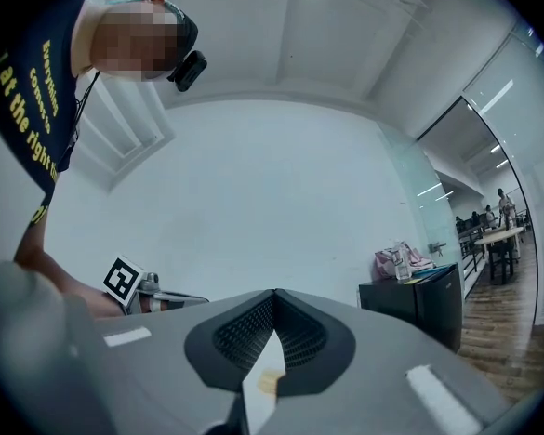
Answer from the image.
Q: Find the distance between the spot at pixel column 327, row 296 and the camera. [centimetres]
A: about 64.5 cm
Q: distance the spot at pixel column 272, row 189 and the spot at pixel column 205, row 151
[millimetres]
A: about 549 mm
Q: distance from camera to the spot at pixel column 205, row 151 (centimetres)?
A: about 87.1 cm
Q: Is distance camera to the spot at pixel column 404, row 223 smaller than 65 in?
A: yes
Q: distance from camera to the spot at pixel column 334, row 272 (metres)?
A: about 0.687 m
